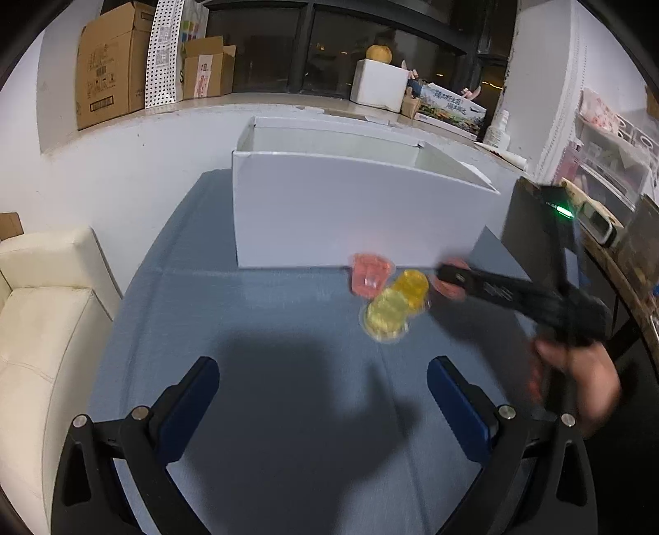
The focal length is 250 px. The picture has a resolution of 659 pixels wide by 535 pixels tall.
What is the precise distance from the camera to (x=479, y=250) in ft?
1.194

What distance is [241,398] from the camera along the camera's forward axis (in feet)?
0.522

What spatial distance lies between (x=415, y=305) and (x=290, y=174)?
0.167m

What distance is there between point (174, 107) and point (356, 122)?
429mm

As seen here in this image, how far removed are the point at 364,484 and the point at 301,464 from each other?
4.5 cm

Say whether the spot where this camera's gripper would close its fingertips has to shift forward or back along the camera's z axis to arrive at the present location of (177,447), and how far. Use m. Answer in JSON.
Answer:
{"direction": "back", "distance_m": 0.070}

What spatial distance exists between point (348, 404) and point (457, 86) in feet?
4.209

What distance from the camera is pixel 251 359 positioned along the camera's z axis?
0.597 feet

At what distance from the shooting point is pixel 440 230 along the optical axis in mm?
256

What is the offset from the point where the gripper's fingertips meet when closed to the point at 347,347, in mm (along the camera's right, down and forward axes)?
(19, 16, 74)

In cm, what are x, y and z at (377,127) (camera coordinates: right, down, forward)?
(10.9, -33.1, 44.9)

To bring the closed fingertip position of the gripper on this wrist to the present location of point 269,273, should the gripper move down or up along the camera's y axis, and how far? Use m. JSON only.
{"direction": "up", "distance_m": 0.047}

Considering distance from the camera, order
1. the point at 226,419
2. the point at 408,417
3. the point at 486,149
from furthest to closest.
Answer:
the point at 486,149
the point at 408,417
the point at 226,419

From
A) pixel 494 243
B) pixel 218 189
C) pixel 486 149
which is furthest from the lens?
pixel 486 149

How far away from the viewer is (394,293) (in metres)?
0.226

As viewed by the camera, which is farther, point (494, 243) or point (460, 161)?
point (460, 161)

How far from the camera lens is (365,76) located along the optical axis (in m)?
0.623

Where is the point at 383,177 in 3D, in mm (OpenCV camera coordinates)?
(50, -92, 200)

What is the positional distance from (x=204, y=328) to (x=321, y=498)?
158mm

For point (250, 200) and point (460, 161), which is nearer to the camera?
point (250, 200)

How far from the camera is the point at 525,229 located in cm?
71.1

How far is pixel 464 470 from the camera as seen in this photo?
0.134m

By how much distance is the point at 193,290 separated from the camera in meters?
0.218

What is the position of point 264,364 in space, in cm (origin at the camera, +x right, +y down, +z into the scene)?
(-4.6, 6.0, 18.2)

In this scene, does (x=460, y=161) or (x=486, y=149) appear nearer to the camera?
(x=460, y=161)

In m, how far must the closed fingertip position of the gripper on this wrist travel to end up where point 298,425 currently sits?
0.067

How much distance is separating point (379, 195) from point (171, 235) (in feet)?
0.807
